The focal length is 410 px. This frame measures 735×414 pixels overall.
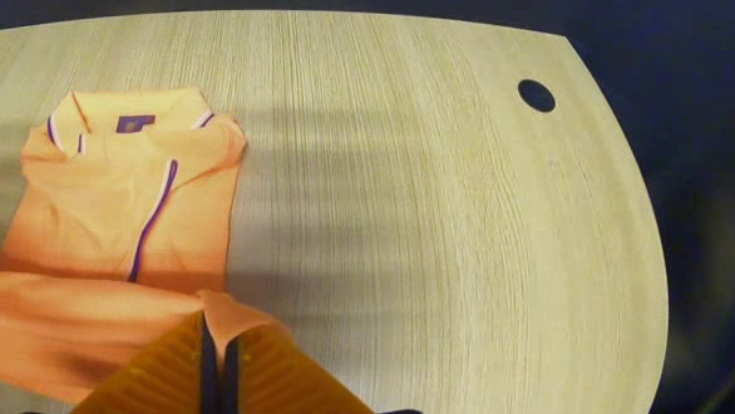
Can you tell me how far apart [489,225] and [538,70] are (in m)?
0.285

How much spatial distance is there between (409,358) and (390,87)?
0.301 meters

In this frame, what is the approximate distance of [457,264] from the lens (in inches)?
12.87

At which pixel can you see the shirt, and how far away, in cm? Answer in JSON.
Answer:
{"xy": [123, 203], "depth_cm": 27.2}

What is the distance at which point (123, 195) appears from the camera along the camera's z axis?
0.275 metres

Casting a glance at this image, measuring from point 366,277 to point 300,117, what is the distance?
185 mm

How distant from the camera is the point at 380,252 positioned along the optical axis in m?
0.318

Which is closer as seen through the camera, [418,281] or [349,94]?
[418,281]

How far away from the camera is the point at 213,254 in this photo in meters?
0.284

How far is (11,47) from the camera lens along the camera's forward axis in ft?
1.136

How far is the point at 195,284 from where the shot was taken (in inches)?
10.57

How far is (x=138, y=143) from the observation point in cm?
29.7

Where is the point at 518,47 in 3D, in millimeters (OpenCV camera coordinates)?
(234, -233, 507)

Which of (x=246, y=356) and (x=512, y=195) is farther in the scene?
(x=512, y=195)

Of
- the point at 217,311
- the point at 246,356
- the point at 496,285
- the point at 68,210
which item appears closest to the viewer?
the point at 246,356

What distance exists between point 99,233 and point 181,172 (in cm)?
8.8

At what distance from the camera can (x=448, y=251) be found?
330mm

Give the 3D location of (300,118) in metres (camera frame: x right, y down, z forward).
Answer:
(-0.063, -0.096, 0.375)
